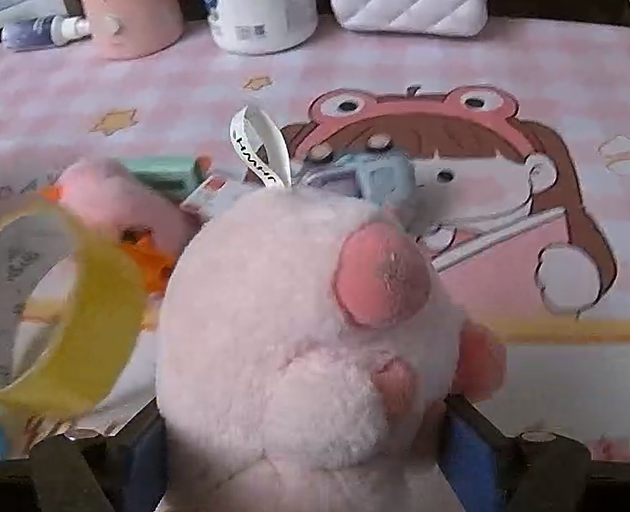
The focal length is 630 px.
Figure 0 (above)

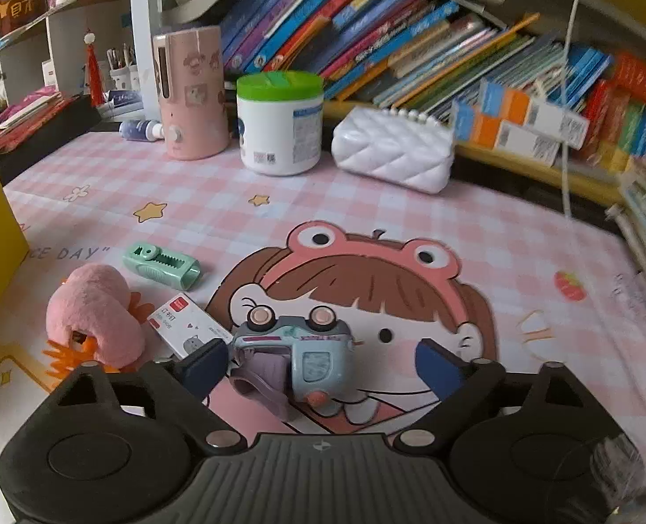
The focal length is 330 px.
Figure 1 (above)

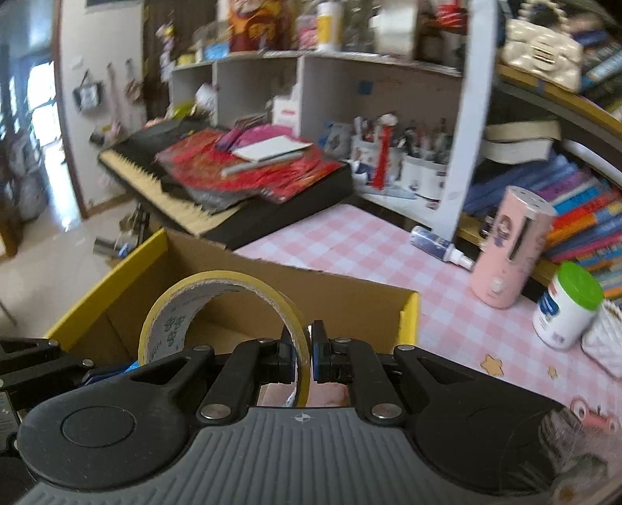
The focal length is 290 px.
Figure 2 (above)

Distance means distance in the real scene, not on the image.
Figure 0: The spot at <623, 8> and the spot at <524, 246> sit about 35.4 centimetres from each other.
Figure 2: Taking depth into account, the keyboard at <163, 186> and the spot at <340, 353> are 56.5 centimetres apart.
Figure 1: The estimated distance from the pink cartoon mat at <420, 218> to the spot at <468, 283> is 8.8 centimetres.
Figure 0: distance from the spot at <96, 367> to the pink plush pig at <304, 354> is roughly 16.6 centimetres
